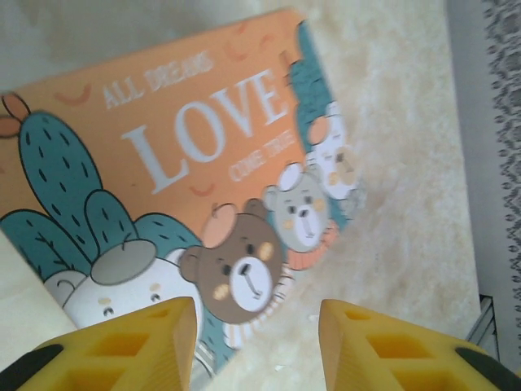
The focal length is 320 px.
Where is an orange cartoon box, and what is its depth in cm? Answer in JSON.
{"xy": [183, 167], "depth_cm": 12.9}
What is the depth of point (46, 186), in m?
0.099
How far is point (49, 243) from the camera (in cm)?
9.9
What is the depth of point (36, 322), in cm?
15.6
